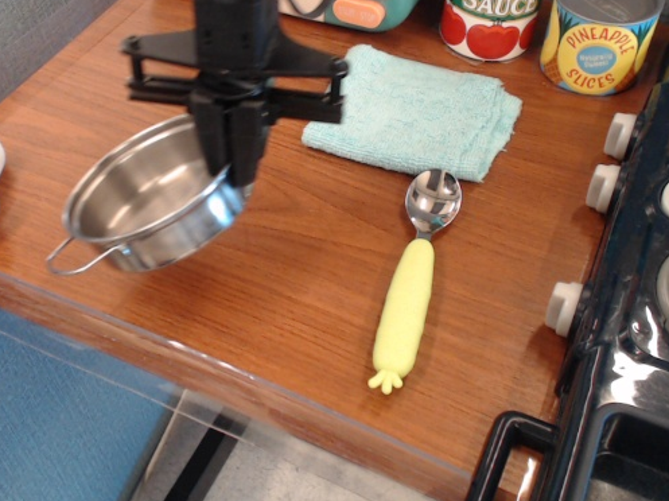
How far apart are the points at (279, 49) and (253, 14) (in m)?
0.03
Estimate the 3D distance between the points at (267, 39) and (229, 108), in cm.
3.7
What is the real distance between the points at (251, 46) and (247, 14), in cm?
1.5
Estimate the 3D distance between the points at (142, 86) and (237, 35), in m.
0.06
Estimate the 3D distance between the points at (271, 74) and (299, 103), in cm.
2.1
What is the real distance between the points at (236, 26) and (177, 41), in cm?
4.0
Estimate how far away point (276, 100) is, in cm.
37.1
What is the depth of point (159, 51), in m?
0.36
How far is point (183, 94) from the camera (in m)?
0.38
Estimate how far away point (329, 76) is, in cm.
35.6
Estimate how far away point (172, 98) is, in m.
0.38
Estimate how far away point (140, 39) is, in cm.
36.9
